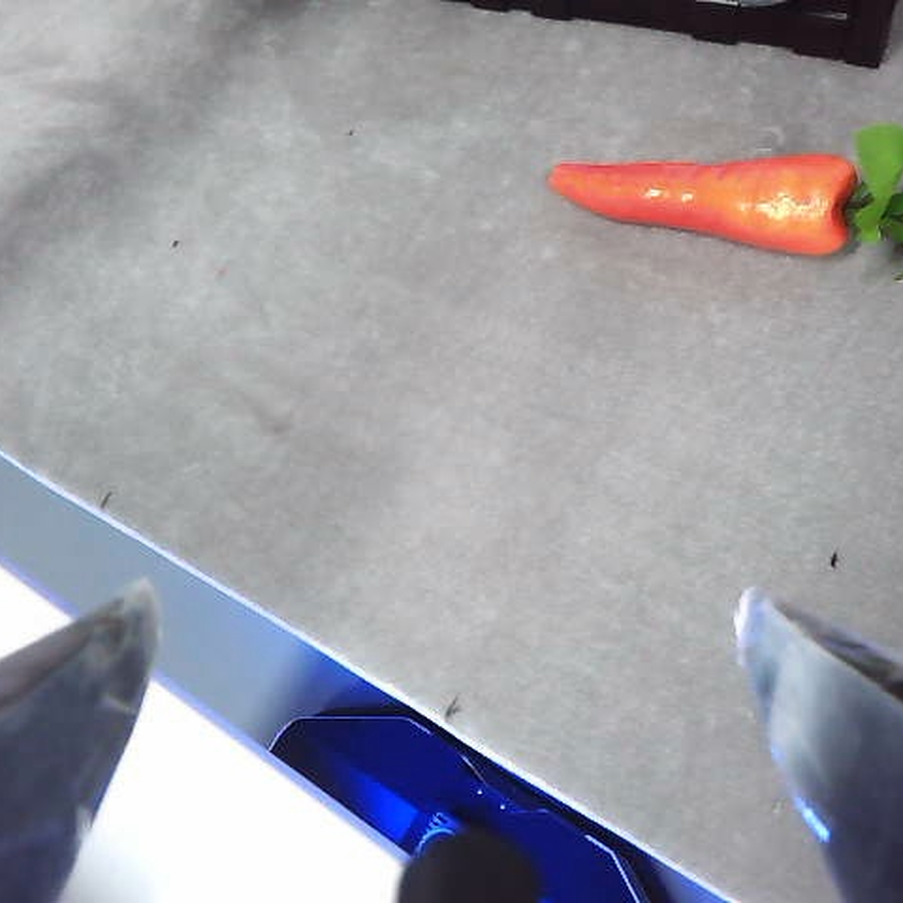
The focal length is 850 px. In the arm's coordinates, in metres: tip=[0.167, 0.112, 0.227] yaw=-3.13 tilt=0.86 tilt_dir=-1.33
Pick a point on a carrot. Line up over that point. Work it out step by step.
Carrot: pixel (708, 198)
Going straight down, the gripper lands at: (598, 763)
Offset right in the image ≈ 0.069 m
Offset up in the image ≈ 0.228 m
Image right, in the arm's axes = (cos(yaw), sin(yaw)) = (cos(-3.13), sin(-3.13)) = (-1.000, -0.012)
Image up, in the arm's axes = (-sin(yaw), cos(yaw)) = (0.012, -1.000)
Move = offset right × image right + offset up × image up = 0.069 × (-1.000, -0.012) + 0.228 × (0.012, -1.000) = (-0.066, -0.229) m
Target = tip + move = (0.167, 0.112) + (-0.066, -0.229) = (0.101, -0.117) m
Length of the move = √((-0.066)² + (-0.229)²) = 0.238 m
Already lined up (within 0.02 m)? 0.238 ≥ 0.02, so no
